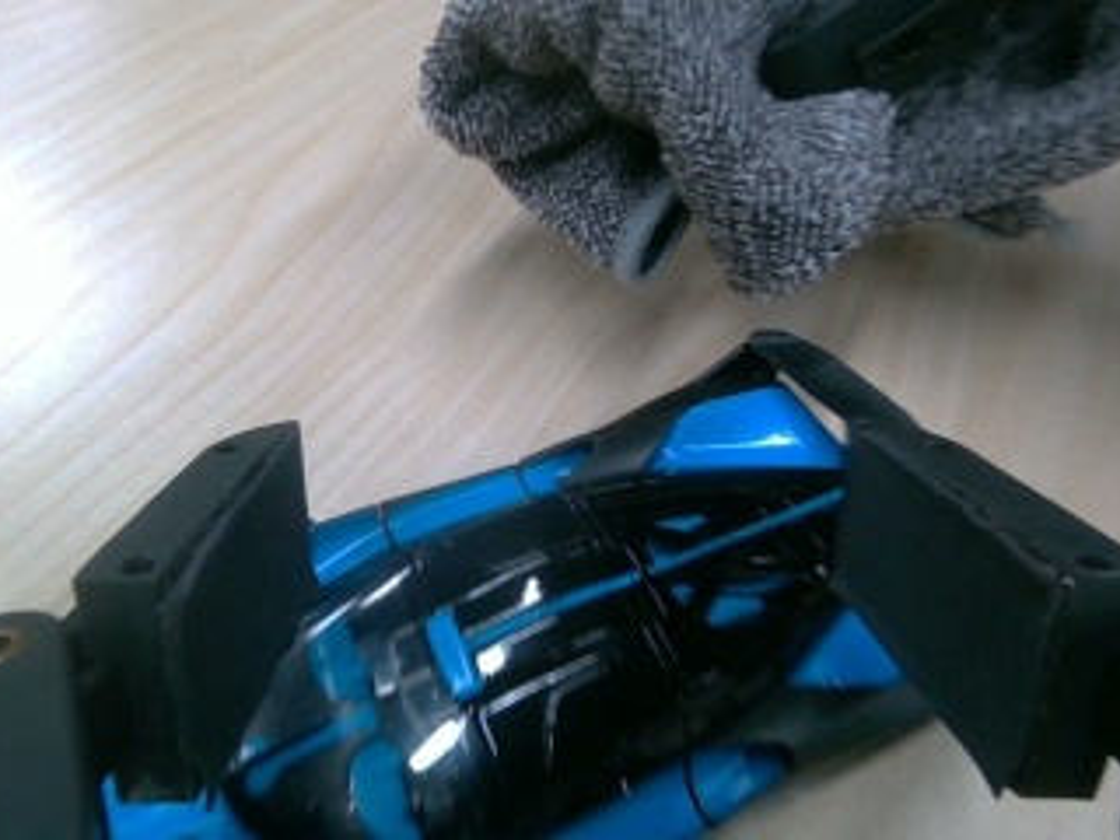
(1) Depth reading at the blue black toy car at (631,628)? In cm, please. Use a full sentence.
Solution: From the lens, the blue black toy car at (631,628) is about 10.6 centimetres away.
